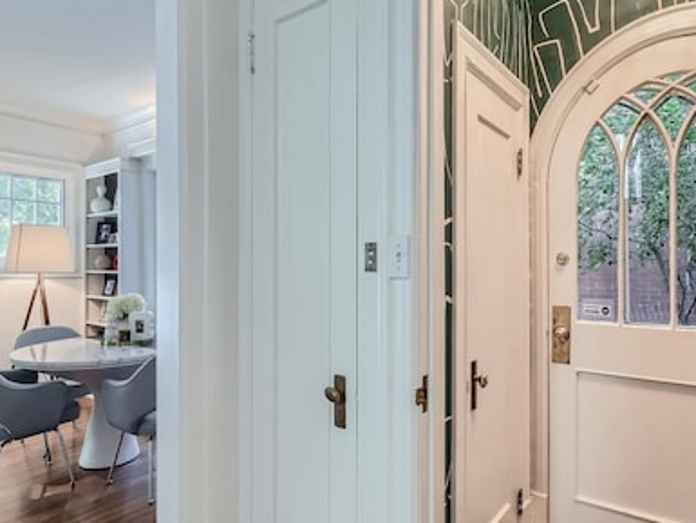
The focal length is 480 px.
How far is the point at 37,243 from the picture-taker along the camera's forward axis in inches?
143

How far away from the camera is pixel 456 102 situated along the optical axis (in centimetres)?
154

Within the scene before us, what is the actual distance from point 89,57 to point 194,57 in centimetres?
233

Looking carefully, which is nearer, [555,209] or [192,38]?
[192,38]

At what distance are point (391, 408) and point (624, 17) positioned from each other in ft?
6.22

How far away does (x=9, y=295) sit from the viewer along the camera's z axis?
4398 mm

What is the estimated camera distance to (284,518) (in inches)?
60.8

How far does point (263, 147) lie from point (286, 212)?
0.24m

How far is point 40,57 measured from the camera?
3339 mm

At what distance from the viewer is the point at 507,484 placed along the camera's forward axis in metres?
1.95

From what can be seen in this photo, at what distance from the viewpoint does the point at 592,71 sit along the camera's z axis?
2060mm

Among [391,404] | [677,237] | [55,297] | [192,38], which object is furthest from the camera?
[55,297]

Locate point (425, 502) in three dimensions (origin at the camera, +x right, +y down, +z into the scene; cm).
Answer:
(21, 64, 126)

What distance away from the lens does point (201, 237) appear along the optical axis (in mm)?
1545

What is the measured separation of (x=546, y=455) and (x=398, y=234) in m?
1.53

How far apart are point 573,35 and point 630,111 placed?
434mm

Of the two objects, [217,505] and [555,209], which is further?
[555,209]

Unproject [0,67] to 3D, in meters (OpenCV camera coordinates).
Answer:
(-2.46, -1.37, 3.52)

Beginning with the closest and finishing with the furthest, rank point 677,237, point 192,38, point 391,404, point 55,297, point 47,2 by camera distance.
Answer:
point 391,404 < point 192,38 < point 677,237 < point 47,2 < point 55,297

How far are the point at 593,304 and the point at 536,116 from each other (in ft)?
2.91

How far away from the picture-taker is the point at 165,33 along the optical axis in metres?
1.53

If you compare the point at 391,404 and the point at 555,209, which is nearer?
the point at 391,404

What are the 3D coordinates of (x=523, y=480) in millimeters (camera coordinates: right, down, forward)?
(770, 958, 2078)
